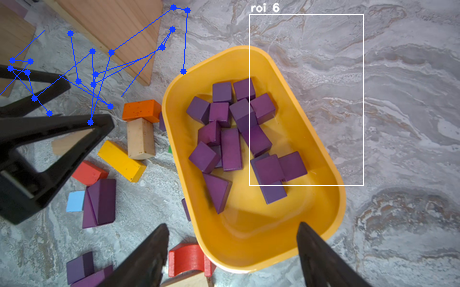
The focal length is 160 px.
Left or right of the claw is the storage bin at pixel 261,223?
The storage bin at pixel 261,223? right.
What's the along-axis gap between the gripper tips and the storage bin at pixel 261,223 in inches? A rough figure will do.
That'd be 4 in.
